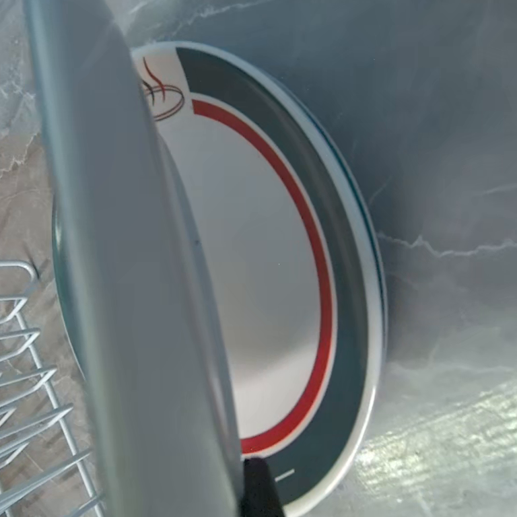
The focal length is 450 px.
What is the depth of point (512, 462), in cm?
14.0
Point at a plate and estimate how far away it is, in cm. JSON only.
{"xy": [279, 211], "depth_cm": 16.3}
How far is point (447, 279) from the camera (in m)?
0.145
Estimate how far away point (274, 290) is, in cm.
17.1
